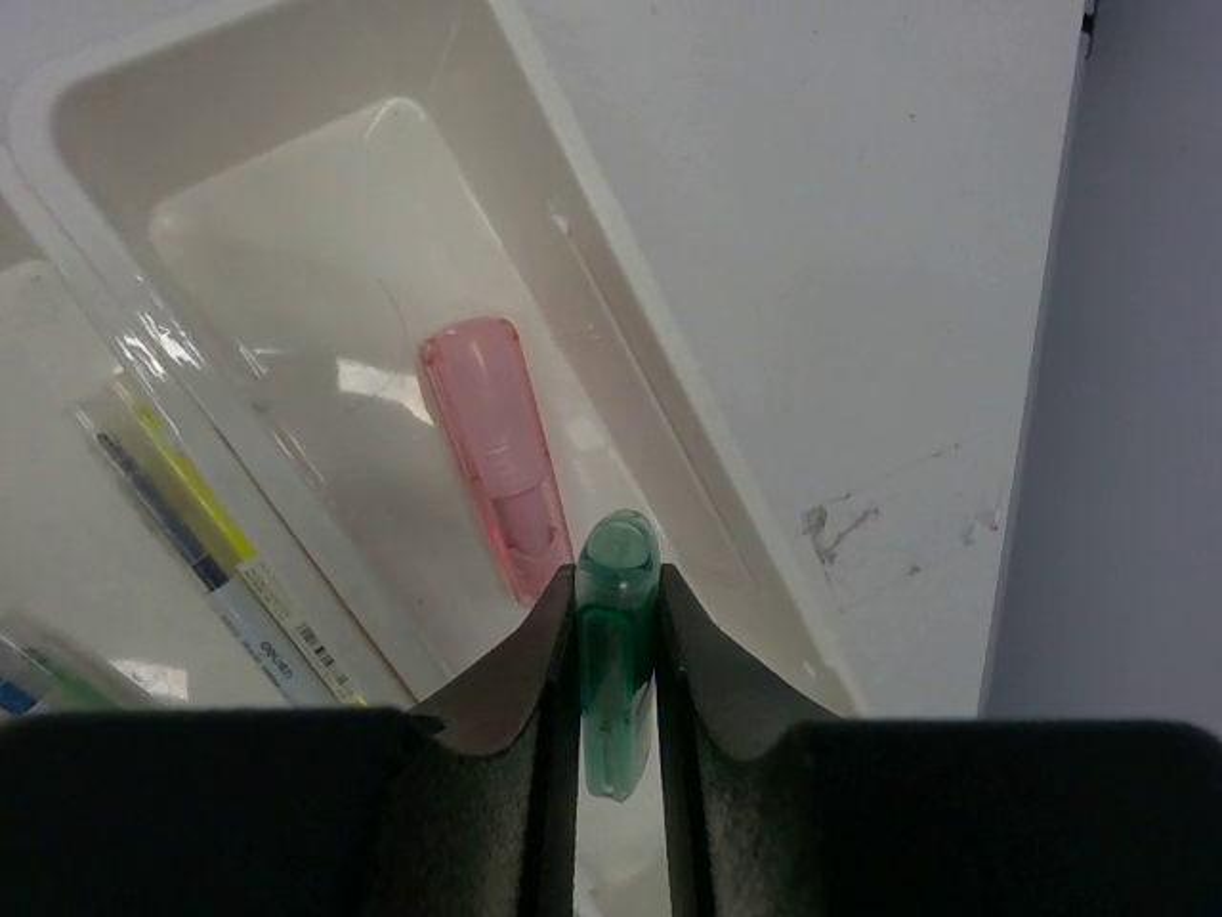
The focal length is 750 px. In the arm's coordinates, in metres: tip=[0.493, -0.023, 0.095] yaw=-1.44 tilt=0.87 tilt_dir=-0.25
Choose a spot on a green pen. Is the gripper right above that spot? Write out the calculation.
Green pen: pixel (617, 564)
Going straight down, the gripper lands at: (519, 512)
Offset right in the picture ≈ -0.012 m, after correcting for the viewing angle (in raw pixels, the point is right of the landing spot)
Offset up in the picture ≈ 0.006 m, after correcting for the viewing angle (in raw pixels, the point is below the landing spot)
Picture right, in the arm's axes = (cos(yaw), sin(yaw)) = (cos(-1.44), sin(-1.44)) = (0.130, -0.991)
Picture up, in the arm's axes = (-sin(yaw), cos(yaw)) = (0.991, 0.130)
Move = offset right * picture right + offset up * picture up = -0.012 * (0.130, -0.991) + 0.006 * (0.991, 0.130) = (0.004, 0.013) m
Target = tip + move = (0.493, -0.023) + (0.004, 0.013) = (0.497, -0.010) m
Distance to move = sqrt(0.004^2 + 0.013^2) = 0.014 m
Lined up (within 0.02 m)? 0.014 < 0.02, so yes
